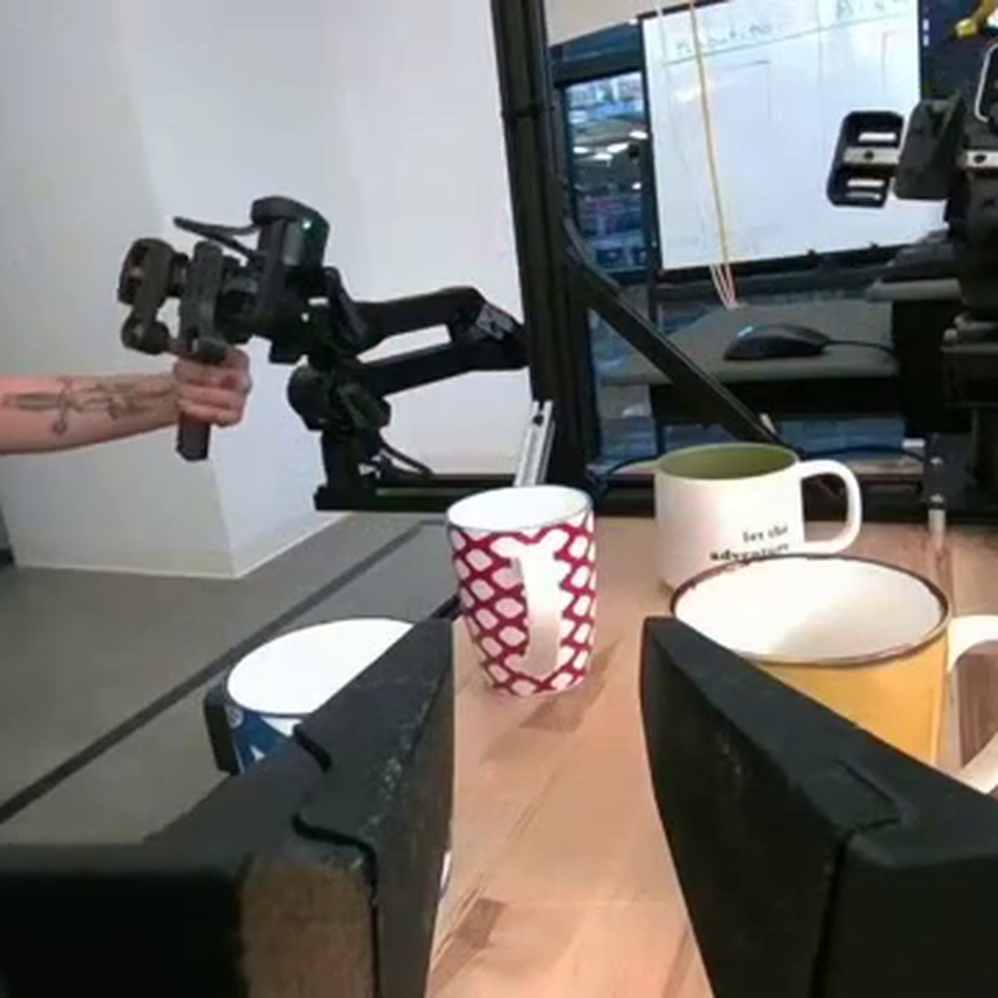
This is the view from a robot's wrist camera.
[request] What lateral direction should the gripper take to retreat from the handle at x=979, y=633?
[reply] left
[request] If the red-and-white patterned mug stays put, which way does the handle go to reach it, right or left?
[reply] left
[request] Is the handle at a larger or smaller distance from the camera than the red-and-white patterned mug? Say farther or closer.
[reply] closer
